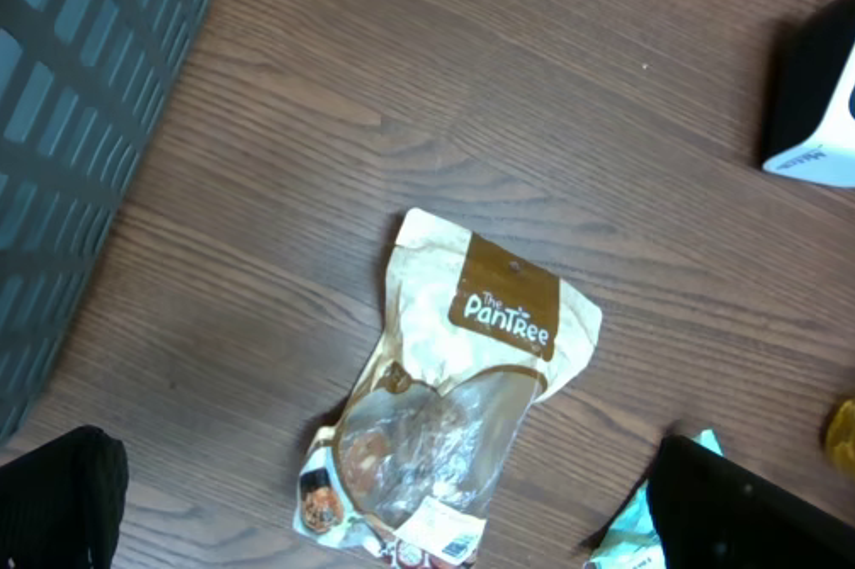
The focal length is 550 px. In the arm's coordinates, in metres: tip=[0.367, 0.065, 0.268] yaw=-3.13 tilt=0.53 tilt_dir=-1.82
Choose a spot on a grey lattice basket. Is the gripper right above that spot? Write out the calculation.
Grey lattice basket: pixel (12, 53)
Where the gripper would land: (318, 337)
Gap right in the picture ≈ -0.100 m
Gap up in the picture ≈ 0.099 m
Picture right, in the arm's axes = (cos(yaw), sin(yaw)) = (cos(-3.13), sin(-3.13)) = (-1.000, -0.012)
Picture up, in the arm's axes = (-sin(yaw), cos(yaw)) = (0.012, -1.000)
Move = gap right × picture right + gap up × picture up = -0.100 × (-1.000, -0.012) + 0.099 × (0.012, -1.000) = (0.101, -0.098) m
Target = tip + move = (0.367, 0.065) + (0.101, -0.098) = (0.468, -0.033) m
Length of the move = √(0.101² + (-0.098)²) = 0.141 m
Lined up (within 0.02 m)? 0.141 ≥ 0.02, so no
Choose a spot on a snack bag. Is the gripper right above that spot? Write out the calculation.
Snack bag: pixel (492, 328)
Where the gripper would land: (318, 337)
Gap right in the picture ≈ 0.102 m
Gap up in the picture ≈ 0.009 m
Picture right, in the arm's axes = (cos(yaw), sin(yaw)) = (cos(-3.13), sin(-3.13)) = (-1.000, -0.012)
Picture up, in the arm's axes = (-sin(yaw), cos(yaw)) = (0.012, -1.000)
Move = gap right × picture right + gap up × picture up = 0.102 × (-1.000, -0.012) + 0.009 × (0.012, -1.000) = (-0.102, -0.010) m
Target = tip + move = (0.367, 0.065) + (-0.102, -0.010) = (0.265, 0.055) m
Length of the move = √((-0.102)² + (-0.010)²) = 0.102 m
Lined up (within 0.02 m)? 0.102 ≥ 0.02, so no
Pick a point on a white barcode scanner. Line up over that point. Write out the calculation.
White barcode scanner: pixel (847, 112)
Where the gripper would land: (318, 337)
Gap right in the picture ≈ 0.334 m
Gap up in the picture ≈ 0.148 m
Picture right, in the arm's axes = (cos(yaw), sin(yaw)) = (cos(-3.13), sin(-3.13)) = (-1.000, -0.012)
Picture up, in the arm's axes = (-sin(yaw), cos(yaw)) = (0.012, -1.000)
Move = gap right × picture right + gap up × picture up = 0.334 × (-1.000, -0.012) + 0.148 × (0.012, -1.000) = (-0.332, -0.152) m
Target = tip + move = (0.367, 0.065) + (-0.332, -0.152) = (0.035, -0.087) m
Length of the move = √((-0.332)² + (-0.152)²) = 0.365 m
Lined up before the move (within 0.02 m)? 0.365 ≥ 0.02, so no
